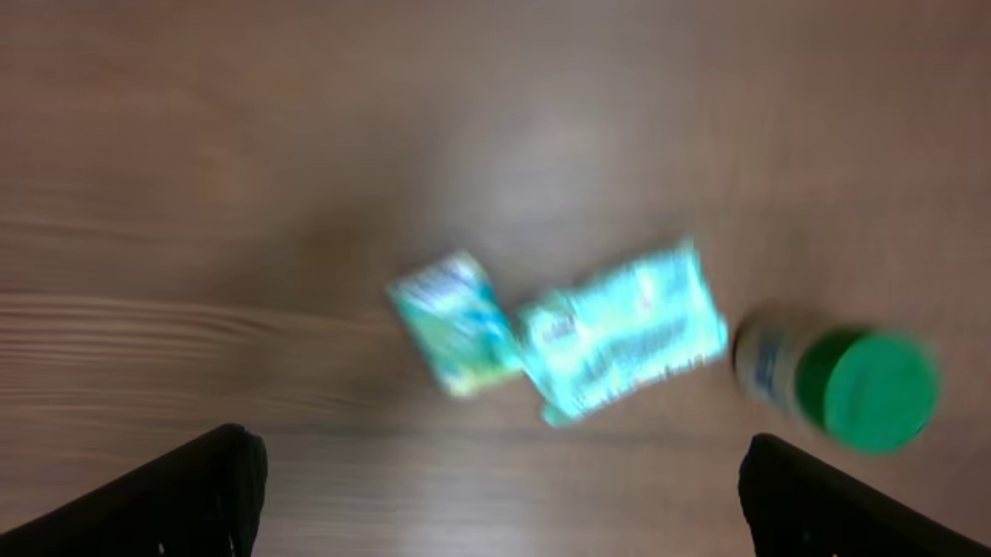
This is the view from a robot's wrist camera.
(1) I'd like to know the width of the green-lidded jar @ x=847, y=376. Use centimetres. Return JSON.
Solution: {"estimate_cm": 5.7}
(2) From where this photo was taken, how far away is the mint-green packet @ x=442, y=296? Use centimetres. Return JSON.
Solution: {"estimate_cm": 28.3}
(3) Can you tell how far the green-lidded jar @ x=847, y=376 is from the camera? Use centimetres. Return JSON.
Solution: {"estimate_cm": 25.8}
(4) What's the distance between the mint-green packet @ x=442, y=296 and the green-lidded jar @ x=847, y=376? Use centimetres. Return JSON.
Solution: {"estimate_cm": 21.8}
